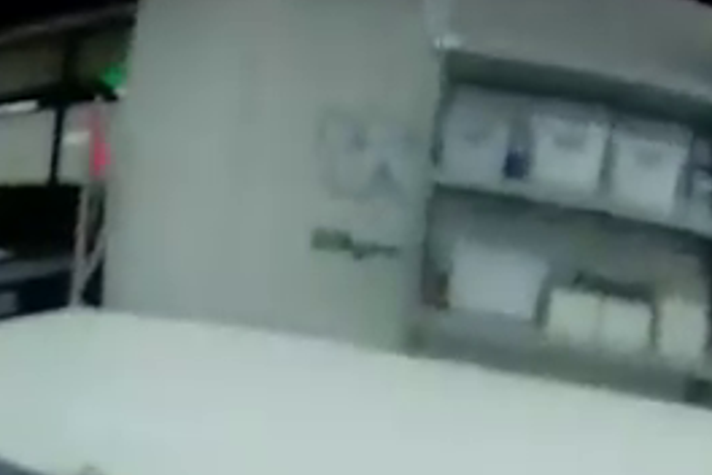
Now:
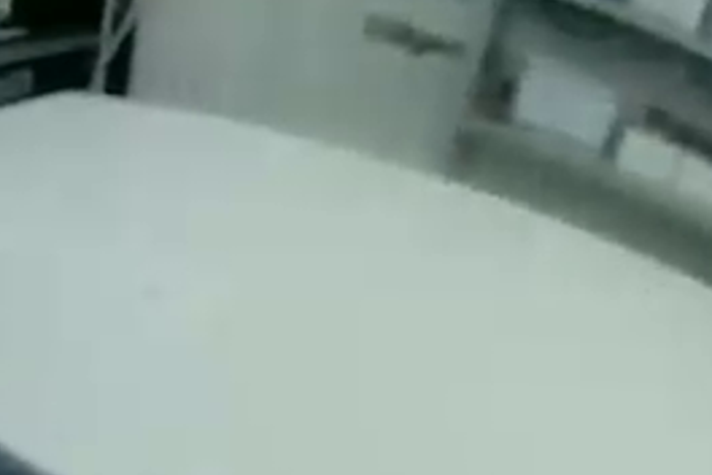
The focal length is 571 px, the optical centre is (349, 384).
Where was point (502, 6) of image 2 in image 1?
[428, 205]
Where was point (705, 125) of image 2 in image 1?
[619, 274]
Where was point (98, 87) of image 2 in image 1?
[79, 308]
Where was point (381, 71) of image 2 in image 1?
[329, 280]
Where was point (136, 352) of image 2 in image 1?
[229, 464]
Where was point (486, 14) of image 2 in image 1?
[415, 215]
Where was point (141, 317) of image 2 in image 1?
[223, 446]
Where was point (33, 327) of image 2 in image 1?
[147, 453]
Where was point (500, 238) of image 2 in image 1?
[457, 389]
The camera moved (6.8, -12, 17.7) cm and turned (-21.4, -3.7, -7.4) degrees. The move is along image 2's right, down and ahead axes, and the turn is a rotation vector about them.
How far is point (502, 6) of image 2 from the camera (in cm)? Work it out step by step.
Match in image 1: (428, 205)
Lens distortion: too large to triangulate
Depth ≈ 196.8 cm
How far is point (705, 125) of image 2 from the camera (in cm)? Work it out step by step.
Match in image 1: (619, 274)
Lens distortion: too large to triangulate
Depth ≈ 195.1 cm
